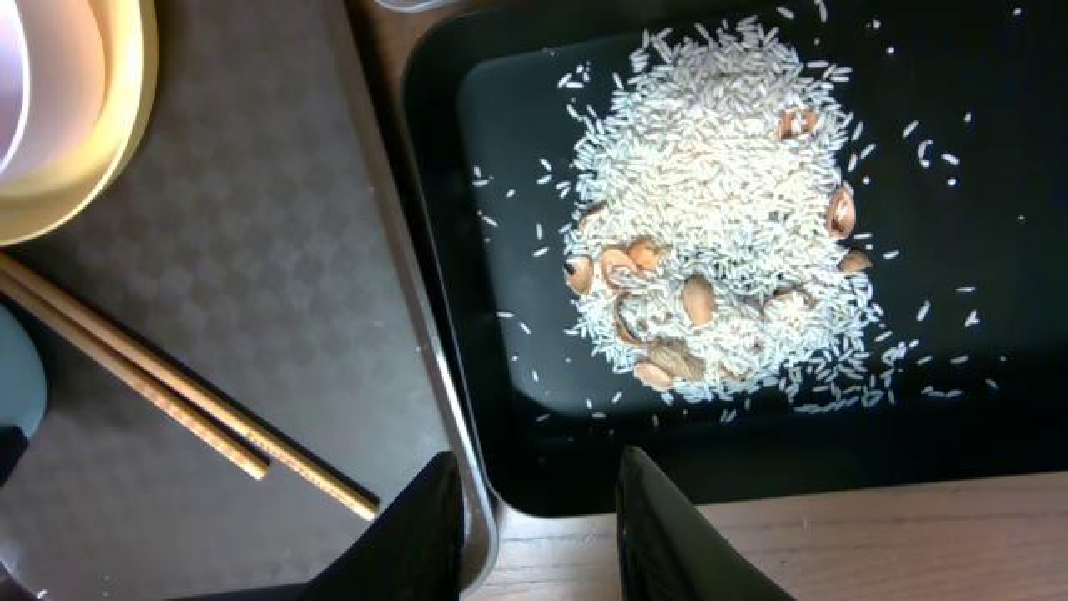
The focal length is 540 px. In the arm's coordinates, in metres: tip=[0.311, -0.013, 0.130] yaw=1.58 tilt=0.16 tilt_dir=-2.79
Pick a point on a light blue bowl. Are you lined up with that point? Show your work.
Light blue bowl: pixel (24, 391)
Going straight down, the gripper lands at: (549, 289)
Error right in the image ≈ -0.242 m
Error up in the image ≈ -0.051 m
Image right, in the arm's axes = (cos(yaw), sin(yaw)) = (cos(1.58), sin(1.58)) = (-0.009, 1.000)
Image up, in the arm's axes = (-sin(yaw), cos(yaw)) = (-1.000, -0.009)
Move = error right * image right + error up * image up = -0.242 * (-0.009, 1.000) + (-0.051) * (-1.000, -0.009) = (0.053, -0.242) m
Goal = tip + move = (0.311, -0.013) + (0.053, -0.242) = (0.364, -0.255) m
Length of the move = sqrt(0.053^2 + (-0.242)^2) = 0.248 m
Lined up (within 0.02 m)? 0.248 >= 0.02, so no
